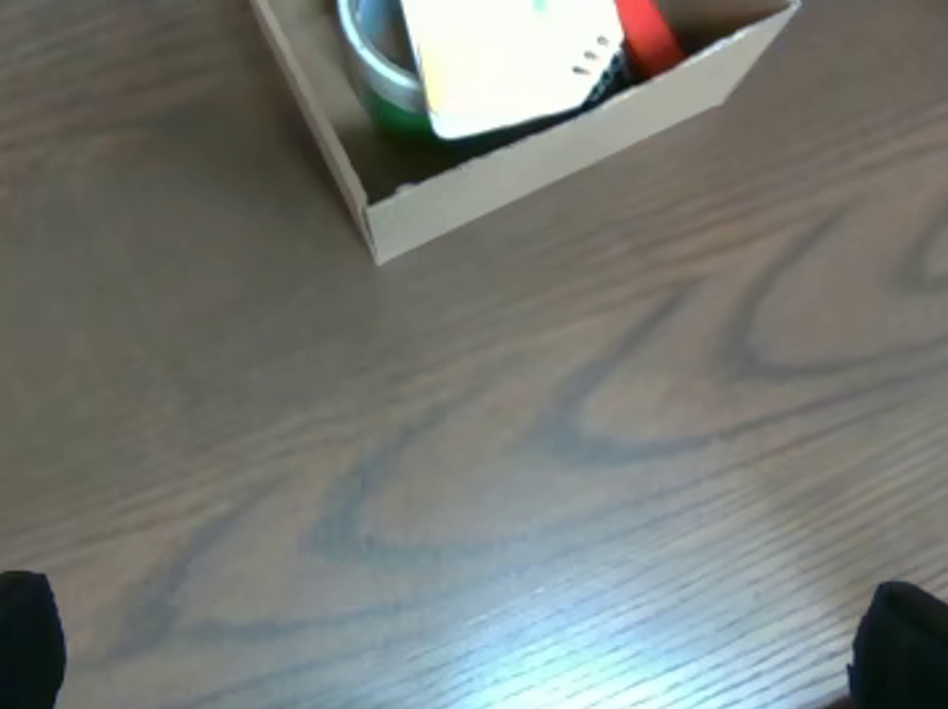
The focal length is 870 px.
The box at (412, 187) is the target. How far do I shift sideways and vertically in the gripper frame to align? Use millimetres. Left by 14 millimetres; down by 24 millimetres
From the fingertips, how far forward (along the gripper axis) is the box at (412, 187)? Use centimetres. 23.5 centimetres
